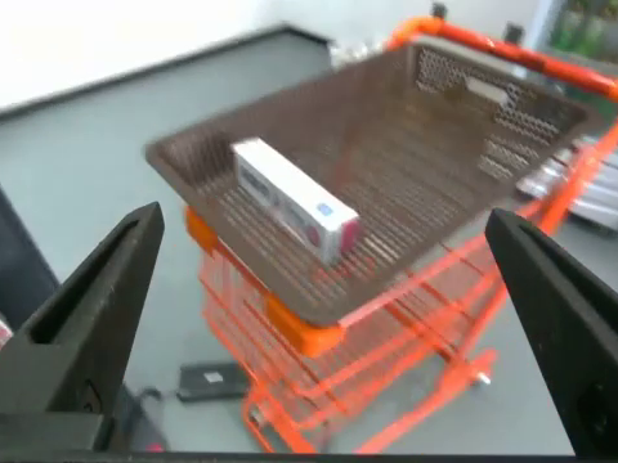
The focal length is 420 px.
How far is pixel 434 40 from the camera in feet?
2.53

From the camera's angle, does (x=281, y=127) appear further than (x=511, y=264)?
Yes

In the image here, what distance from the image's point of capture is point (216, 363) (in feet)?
3.77

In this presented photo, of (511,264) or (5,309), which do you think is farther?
(5,309)

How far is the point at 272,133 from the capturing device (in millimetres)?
647

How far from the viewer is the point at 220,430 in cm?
107.3

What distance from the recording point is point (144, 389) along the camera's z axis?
1.12 meters

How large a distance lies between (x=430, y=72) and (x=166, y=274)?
3.389 feet

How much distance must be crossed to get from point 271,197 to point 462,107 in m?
0.41

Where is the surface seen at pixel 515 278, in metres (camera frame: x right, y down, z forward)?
(0.052, 0.012, 0.107)

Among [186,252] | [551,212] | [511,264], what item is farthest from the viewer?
[186,252]

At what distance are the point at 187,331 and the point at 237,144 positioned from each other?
82.5 centimetres

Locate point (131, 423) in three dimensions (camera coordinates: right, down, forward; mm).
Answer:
(-426, 465, 1000)

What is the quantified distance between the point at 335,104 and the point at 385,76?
0.401ft

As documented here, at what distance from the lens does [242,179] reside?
58.6 cm

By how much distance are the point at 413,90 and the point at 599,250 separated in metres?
1.26

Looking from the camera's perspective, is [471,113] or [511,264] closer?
[511,264]

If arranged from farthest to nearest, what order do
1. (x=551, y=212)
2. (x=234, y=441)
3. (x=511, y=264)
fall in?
(x=234, y=441)
(x=551, y=212)
(x=511, y=264)

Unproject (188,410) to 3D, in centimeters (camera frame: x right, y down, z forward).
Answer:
(-31.5, 47.1, 109.3)

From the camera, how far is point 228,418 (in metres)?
1.09

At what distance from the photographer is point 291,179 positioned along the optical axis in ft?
1.70

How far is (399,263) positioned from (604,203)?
1.62 metres

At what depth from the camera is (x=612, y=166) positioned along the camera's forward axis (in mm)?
1592
